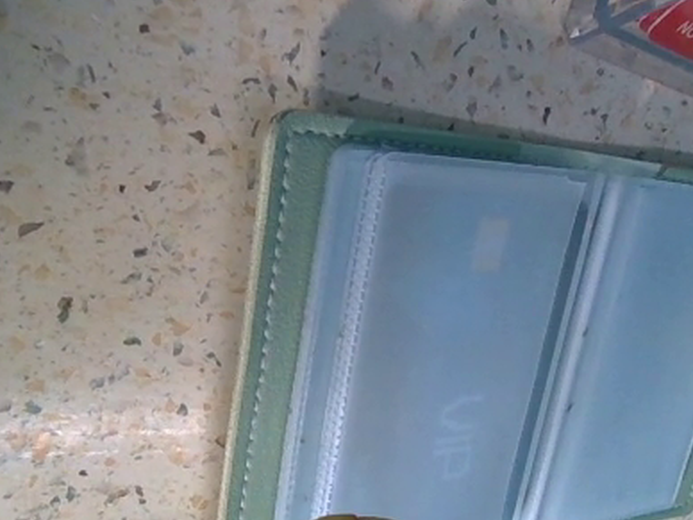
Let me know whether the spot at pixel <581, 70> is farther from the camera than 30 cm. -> no
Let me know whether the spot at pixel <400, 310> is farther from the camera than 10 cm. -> yes
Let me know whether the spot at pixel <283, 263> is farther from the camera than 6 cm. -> yes
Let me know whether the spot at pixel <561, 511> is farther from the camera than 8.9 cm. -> yes
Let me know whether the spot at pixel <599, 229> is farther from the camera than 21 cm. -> no
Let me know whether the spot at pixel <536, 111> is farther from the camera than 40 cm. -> no
